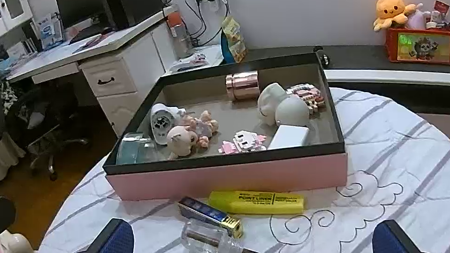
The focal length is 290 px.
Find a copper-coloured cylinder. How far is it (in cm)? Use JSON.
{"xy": [241, 85], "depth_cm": 44.3}
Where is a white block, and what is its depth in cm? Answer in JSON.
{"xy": [290, 137], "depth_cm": 33.4}
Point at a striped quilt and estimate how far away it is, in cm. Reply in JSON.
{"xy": [396, 157], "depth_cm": 30.3}
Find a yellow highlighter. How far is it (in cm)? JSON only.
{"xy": [257, 203], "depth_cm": 28.7}
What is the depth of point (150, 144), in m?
0.373
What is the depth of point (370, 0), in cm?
115.7
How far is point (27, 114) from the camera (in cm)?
144.9
